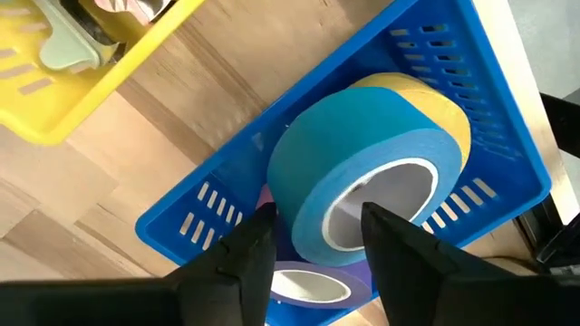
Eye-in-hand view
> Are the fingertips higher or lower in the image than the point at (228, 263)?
higher
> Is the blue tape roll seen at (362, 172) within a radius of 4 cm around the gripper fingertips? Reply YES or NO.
YES
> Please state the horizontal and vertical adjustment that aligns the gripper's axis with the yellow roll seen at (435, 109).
right 4.6 cm; up 3.5 cm
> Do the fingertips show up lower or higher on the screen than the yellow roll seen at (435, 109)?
lower
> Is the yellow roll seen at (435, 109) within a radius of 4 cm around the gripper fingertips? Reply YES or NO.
NO
